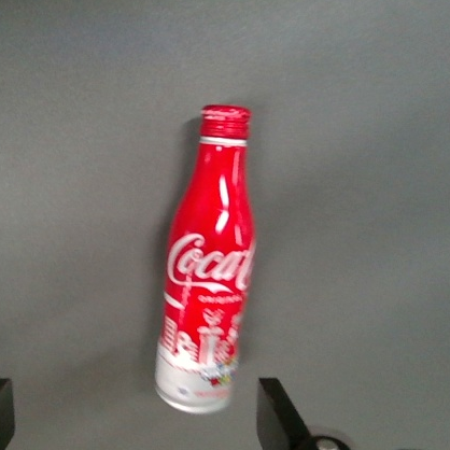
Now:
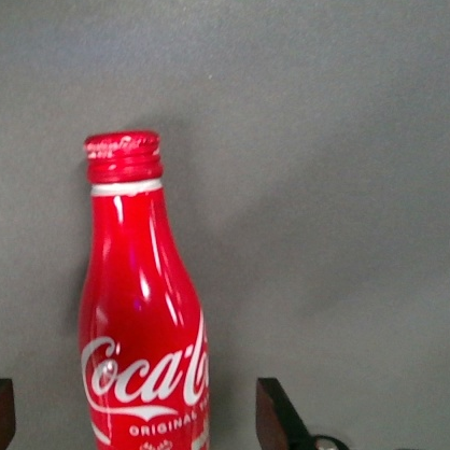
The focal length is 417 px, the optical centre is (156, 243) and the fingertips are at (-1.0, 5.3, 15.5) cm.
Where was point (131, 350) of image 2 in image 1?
[212, 244]
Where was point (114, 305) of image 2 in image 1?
[206, 214]
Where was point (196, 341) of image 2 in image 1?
[251, 249]
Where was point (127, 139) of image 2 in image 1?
[233, 111]
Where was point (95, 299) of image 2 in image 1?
[191, 209]
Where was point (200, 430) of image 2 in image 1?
[240, 310]
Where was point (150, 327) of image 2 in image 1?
[226, 232]
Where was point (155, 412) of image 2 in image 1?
[219, 288]
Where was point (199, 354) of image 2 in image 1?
[251, 260]
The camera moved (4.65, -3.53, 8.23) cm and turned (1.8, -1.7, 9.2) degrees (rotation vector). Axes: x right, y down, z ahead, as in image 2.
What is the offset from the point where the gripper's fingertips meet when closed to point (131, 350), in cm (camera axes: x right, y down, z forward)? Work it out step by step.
Same point in image 1: (212, 244)
Lens distortion: small
With the camera's turn undone = (212, 244) rotated by (-1.8, 1.7, -9.2) degrees = (225, 247)
Shift in y = 247 - 350 = -103 px
Pixels from centre = 247 - 243 = 4 px
Depth = (focal length * move down - pixels from centre * move ahead) / shift = (417 * (-3.53) - 4 * 8.23) / (-103) = (-1472.01 - 32.92) / (-103) = -1504.93 / (-103) = 14.6 cm
Right of the camera = (x - centre x) * depth / focal length = (131 - 156) * 14.6 / 417 = -0.9 cm
Down from the camera = (y - centre y) * depth / focal length = (350 - 243) * 14.6 / 417 = 3.7 cm
From the fingertips = (right, down, depth) - fingertips = (-0.9, 3.7, 14.6) - (-1.0, 5.3, 15.5) = (0.1, -1.6, -0.9) cm
Between the fingers? maybe
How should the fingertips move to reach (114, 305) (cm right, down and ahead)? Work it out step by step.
Same point in image 1: (206, 214)
Lens distortion: small
With the camera's turn undone = (206, 214) rotated by (-1.8, 1.7, -9.2) degrees = (214, 218)
Shift in x = 214 - 114 = 100 px
Pixels from centre = 214 - 156 = 58 px
Depth = (focal length * move right - pixels from centre * move ahead) / shift = (417 * 4.65 - 58 * 8.23) / 100 = (1939.05 - 477.34) / 100 = 1461.71 / 100 = 14.6 cm
Right of the camera = (x - centre x) * depth / focal length = (114 - 156) * 14.6 / 417 = -1.5 cm
Down from the camera = (y - centre y) * depth / focal length = (305 - 243) * 14.6 / 417 = 2.2 cm
From the fingertips = (right, down, depth) - fingertips = (-1.5, 2.2, 14.6) - (-1.0, 5.3, 15.5) = (-0.5, -3.1, -0.9) cm
Between the fingers? no
